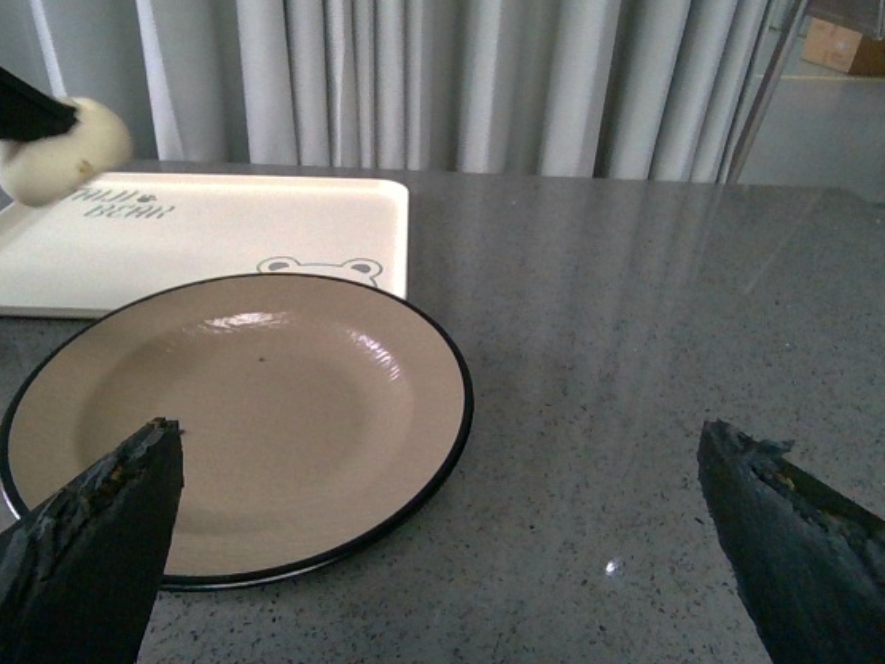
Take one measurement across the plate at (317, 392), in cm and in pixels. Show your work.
Physical size: about 20.9 cm
Edge pixels: (1, 470), (472, 391)
Apparent size = sqrt((472 - 1)^2 + (470 - 391)^2) = 478 px
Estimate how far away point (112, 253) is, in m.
0.524
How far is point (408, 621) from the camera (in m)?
0.254
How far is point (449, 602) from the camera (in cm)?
26.1
